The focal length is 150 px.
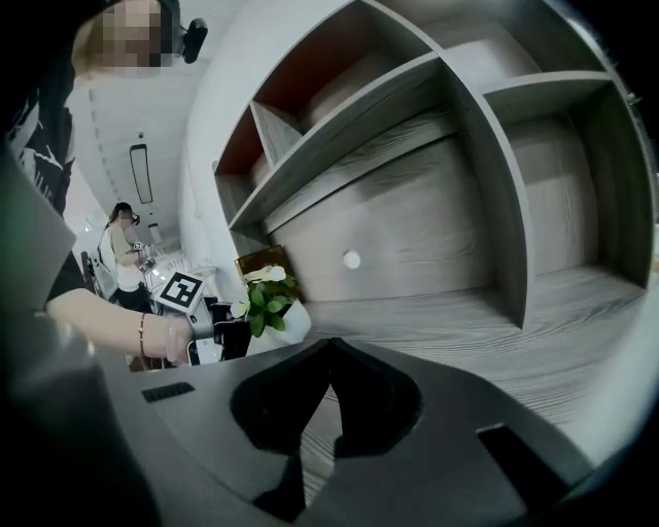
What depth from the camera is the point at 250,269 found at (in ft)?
1.43

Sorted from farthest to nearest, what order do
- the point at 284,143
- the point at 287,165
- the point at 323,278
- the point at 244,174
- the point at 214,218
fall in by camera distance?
the point at 214,218 > the point at 244,174 > the point at 323,278 > the point at 284,143 > the point at 287,165

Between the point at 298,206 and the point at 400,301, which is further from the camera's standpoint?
the point at 298,206

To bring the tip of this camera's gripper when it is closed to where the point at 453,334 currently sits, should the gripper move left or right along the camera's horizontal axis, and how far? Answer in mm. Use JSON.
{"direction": "right", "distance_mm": 175}

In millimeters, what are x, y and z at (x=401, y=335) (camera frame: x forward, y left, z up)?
(218, -109, -115)

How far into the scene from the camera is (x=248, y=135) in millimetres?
334

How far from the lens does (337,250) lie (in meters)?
0.40

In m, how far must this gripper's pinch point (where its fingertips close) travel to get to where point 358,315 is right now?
0.24

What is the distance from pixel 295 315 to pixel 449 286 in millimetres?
299

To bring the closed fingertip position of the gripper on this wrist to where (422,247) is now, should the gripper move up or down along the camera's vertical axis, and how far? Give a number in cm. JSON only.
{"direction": "up", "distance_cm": 8.0}

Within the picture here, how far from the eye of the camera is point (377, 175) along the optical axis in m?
0.28

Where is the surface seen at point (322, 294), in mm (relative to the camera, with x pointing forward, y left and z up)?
(478, 26, -104)

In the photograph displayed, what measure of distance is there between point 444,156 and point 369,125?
137 mm

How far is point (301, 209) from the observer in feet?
1.33

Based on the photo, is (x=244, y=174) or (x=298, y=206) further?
(x=244, y=174)

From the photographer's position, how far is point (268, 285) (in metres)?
0.22

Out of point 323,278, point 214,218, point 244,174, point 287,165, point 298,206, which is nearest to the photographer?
point 287,165

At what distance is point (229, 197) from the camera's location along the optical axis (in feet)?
1.50

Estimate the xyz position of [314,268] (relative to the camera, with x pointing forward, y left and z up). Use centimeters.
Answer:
(46.3, 5.0, -1.9)

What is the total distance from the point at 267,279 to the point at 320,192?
0.787ft

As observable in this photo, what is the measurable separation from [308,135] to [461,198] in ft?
0.88

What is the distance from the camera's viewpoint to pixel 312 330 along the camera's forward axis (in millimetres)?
328

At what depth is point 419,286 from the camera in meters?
0.30

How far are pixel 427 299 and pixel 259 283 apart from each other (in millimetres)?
308

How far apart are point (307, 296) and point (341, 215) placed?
0.31 meters

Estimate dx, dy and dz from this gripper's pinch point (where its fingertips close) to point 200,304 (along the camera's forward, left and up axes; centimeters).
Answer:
(7.4, 18.1, -0.8)

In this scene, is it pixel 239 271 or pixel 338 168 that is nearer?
pixel 338 168
